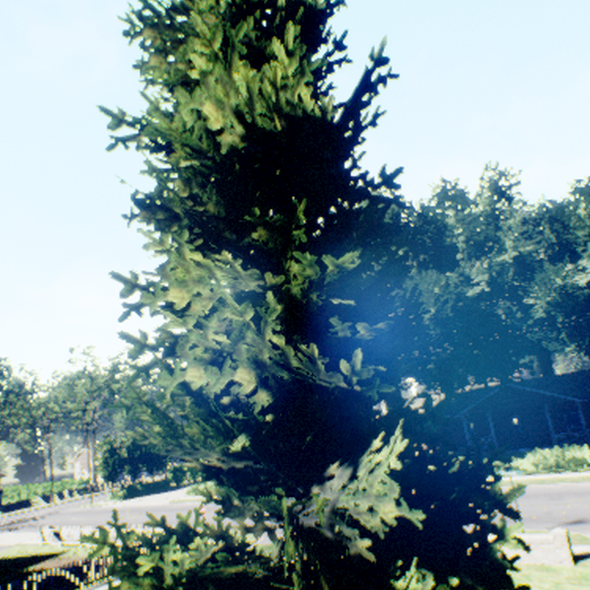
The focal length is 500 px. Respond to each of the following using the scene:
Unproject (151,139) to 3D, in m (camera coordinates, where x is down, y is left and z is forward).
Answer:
(-2.95, 2.73, 9.72)

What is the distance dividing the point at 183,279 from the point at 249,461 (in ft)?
10.2

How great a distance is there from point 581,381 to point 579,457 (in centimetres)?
1915

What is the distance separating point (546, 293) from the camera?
49.9 meters

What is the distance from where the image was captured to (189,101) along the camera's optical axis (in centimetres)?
756

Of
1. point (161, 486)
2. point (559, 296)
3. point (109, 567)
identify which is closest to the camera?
point (109, 567)

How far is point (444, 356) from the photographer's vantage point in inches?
1449

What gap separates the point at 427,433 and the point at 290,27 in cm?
691

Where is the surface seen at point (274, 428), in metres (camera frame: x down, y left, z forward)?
(2.05, 0.31, 7.59)

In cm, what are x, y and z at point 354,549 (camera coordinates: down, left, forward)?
(337, -79, 652)

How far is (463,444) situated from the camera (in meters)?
51.2

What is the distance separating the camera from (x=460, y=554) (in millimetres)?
7000

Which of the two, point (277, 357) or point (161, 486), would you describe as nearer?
point (277, 357)

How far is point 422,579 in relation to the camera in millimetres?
7023

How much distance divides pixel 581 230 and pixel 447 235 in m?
25.2

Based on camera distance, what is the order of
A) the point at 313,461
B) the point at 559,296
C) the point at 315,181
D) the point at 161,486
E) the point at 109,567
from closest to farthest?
1. the point at 109,567
2. the point at 313,461
3. the point at 315,181
4. the point at 559,296
5. the point at 161,486

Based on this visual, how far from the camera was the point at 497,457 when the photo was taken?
845 centimetres

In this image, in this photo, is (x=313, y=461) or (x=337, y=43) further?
(x=337, y=43)

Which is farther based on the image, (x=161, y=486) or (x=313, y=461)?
(x=161, y=486)

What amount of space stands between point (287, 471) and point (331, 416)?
1259 mm

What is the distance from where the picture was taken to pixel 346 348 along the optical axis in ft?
26.2

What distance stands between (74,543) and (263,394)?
31.4 m

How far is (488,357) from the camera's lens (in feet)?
122
